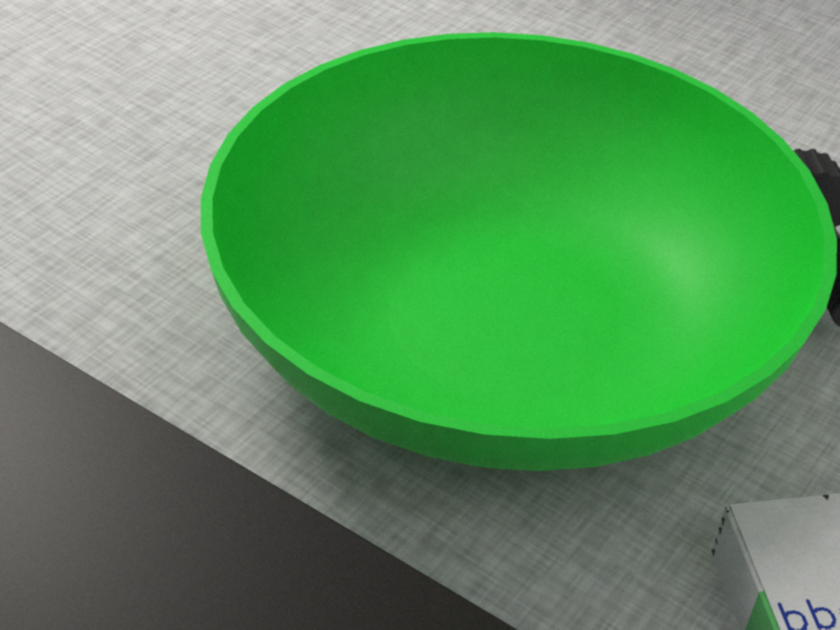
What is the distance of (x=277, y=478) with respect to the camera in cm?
33.4

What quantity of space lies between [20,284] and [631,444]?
186mm

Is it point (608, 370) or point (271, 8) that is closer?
point (608, 370)

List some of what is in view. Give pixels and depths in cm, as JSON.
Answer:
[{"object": "bowl", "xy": [517, 248], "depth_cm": 39.6}]

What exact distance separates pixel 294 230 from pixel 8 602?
0.152 meters

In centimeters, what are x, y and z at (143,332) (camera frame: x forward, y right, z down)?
(37.0, -7.6, 0.5)

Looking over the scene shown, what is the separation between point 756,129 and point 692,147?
0.024 metres

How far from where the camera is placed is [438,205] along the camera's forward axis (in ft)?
1.329

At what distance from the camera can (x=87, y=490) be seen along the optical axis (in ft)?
0.909

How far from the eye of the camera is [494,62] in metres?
0.408

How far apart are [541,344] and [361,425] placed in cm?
8.0

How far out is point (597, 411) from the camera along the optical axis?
34.8 centimetres

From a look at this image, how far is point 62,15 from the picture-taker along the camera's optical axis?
487 millimetres

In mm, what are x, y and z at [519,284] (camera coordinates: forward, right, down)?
(384, 29, -9)

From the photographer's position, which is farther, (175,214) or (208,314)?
(175,214)

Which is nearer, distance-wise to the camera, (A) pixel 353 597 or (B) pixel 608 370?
(A) pixel 353 597

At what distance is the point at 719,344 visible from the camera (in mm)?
357

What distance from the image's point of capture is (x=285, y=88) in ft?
1.248
